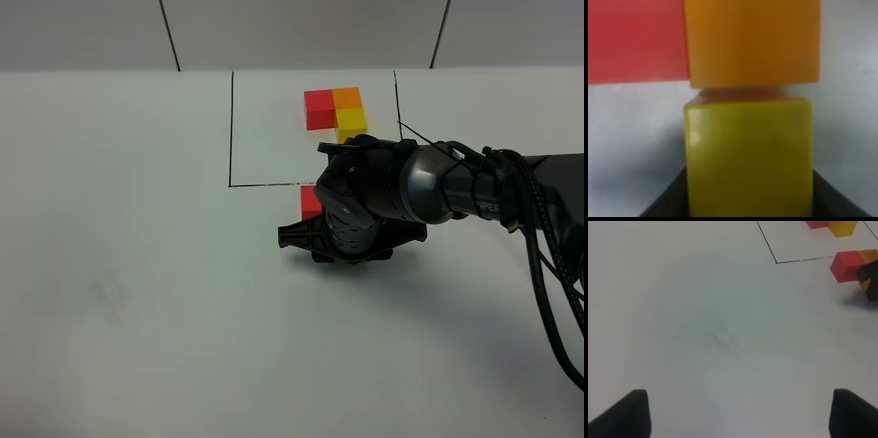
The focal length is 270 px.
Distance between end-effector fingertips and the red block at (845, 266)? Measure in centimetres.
33.0
